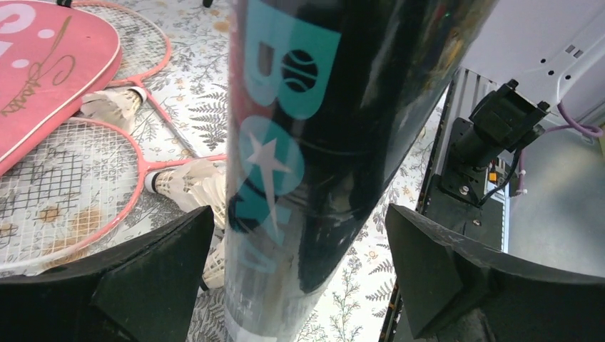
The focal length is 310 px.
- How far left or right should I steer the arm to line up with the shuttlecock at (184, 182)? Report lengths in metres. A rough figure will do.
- About 0.13 metres left, I think.
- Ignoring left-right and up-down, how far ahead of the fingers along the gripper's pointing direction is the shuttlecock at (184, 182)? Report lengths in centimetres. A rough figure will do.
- I'd say 13 centimetres.
